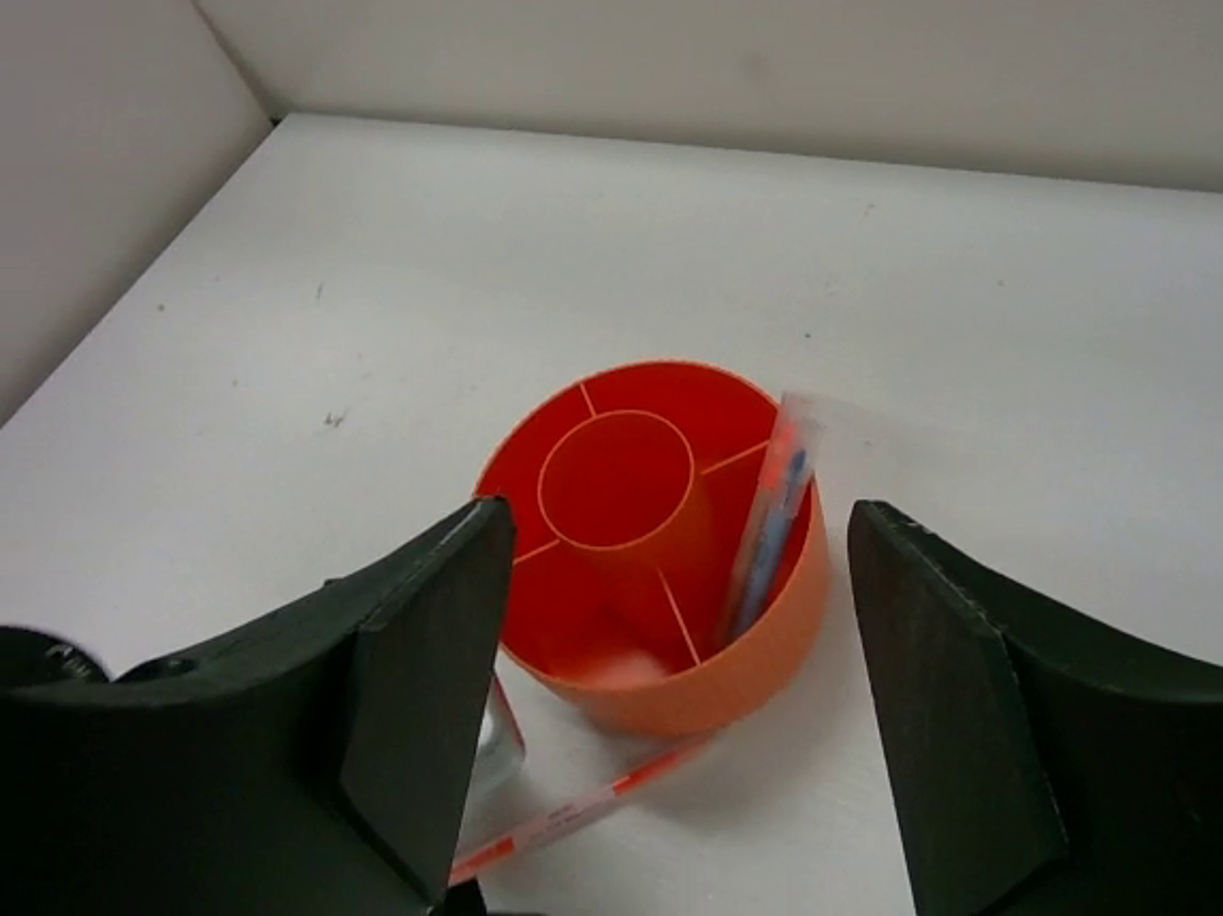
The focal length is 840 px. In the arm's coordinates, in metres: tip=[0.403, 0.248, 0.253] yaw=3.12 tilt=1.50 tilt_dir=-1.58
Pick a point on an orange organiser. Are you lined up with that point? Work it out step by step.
Orange organiser: at (628, 477)
Spot straight below the gripper: (820, 810)
Error right in the picture ≈ -0.059 m
Error up in the picture ≈ 0.113 m
Picture right, in the arm's axes = (cos(yaw), sin(yaw)) = (cos(3.12), sin(3.12)) = (-1.000, 0.022)
Picture up, in the arm's axes = (-sin(yaw), cos(yaw)) = (-0.022, -1.000)
Move = error right · picture right + error up · picture up = -0.059 · (-1.000, 0.022) + 0.113 · (-0.022, -1.000) = (0.057, -0.114) m
Goal = tip + move = (0.403, 0.248) + (0.057, -0.114) = (0.460, 0.134) m
Length of the move = √(0.057² + (-0.114)²) = 0.127 m
Lined up (within 0.02 m)? 0.127 ≥ 0.02, so no
